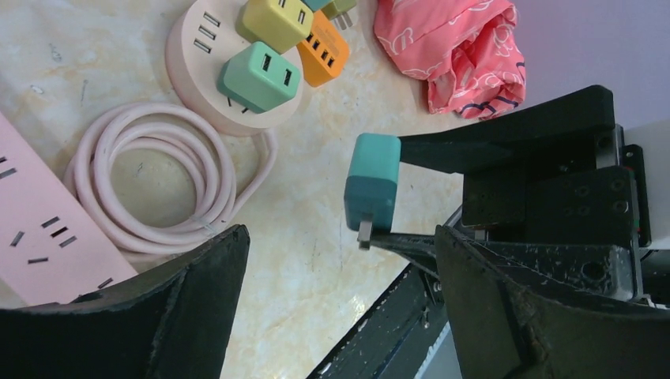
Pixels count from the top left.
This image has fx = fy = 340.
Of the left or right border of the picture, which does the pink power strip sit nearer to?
Left
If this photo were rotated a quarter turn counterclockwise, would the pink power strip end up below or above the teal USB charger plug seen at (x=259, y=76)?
Below
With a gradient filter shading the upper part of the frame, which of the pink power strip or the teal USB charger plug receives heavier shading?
The teal USB charger plug
